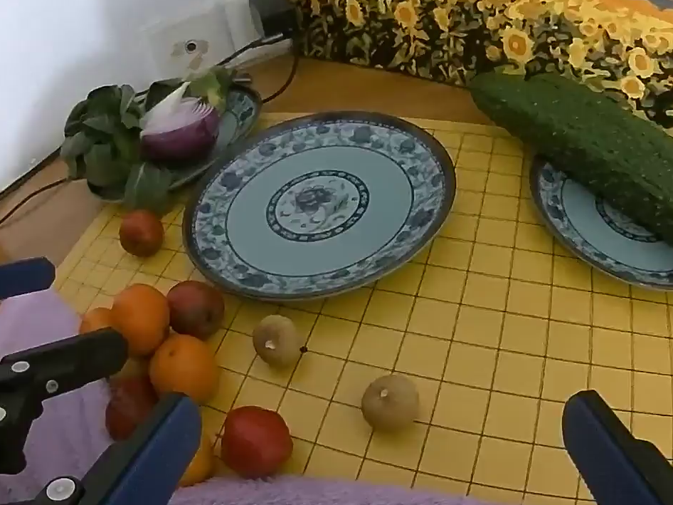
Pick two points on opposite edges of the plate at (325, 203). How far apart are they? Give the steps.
Actual size ≈ 17.3 cm
Opposite edges: (185, 236), (454, 174)
Apparent size = sqrt((454 - 185)^2 + (236 - 174)^2) = 276 px
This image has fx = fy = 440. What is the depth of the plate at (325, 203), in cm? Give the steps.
Distance = focal length * actual size / apparent size = 440 * 17.3 / 276 = 27.6 cm
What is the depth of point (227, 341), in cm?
22.5
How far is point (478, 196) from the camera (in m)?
0.277
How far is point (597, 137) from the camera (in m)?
0.229
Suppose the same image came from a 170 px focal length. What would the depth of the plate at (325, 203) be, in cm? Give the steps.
Distance = focal length * actual size / apparent size = 170 * 17.3 / 276 = 10.7 cm
